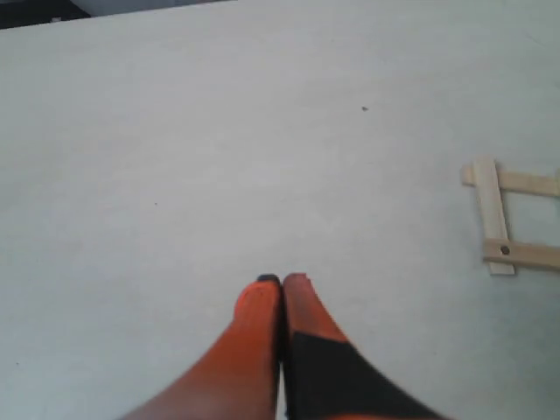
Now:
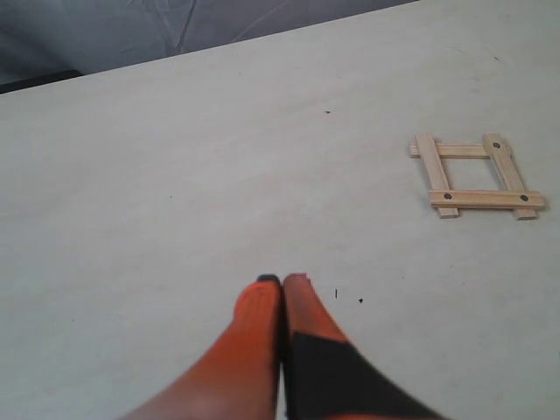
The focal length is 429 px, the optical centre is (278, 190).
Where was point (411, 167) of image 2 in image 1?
[463, 198]
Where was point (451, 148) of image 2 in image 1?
[516, 179]
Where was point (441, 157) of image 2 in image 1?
[502, 190]
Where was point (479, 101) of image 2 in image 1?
[555, 116]
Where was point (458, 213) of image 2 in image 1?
[513, 272]
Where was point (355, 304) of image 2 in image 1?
hidden
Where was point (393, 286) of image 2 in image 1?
[424, 365]
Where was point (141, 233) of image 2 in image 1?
[120, 250]
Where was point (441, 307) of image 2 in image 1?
[481, 402]
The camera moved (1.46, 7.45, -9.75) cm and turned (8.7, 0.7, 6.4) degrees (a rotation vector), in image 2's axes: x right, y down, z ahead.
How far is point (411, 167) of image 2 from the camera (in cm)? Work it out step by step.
Match in image 1: (463, 198)
Lens distortion: small
With the camera's turn undone = (463, 198) rotated by (-8.7, -0.7, -6.4) degrees = (462, 243)
Disparity in y = 243 − 167 = 76 px
Pixels from centre = 243 − 190 = 53 px
Depth = (focal length × move down − pixels from centre × move ahead) ÷ disparity = (429 × 7.45 − 53 × (-9.75)) ÷ 76 = (3196.05 − (-516.75)) ÷ 76 = 3712.8 ÷ 76 = 48.9 cm
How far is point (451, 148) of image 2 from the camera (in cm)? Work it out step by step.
Match in image 1: (516, 179)
Lens distortion: small
With the camera's turn undone = (516, 179) rotated by (-8.7, -0.7, -6.4) degrees = (511, 218)
Disparity in y = 218 − 148 = 70 px
Pixels from centre = 218 − 190 = 28 px
Depth = (focal length × move down − pixels from centre × move ahead) ÷ disparity = (429 × 7.45 − 28 × (-9.75)) ÷ 70 = (3196.05 − (-273)) ÷ 70 = 3469.05 ÷ 70 = 49.6 cm
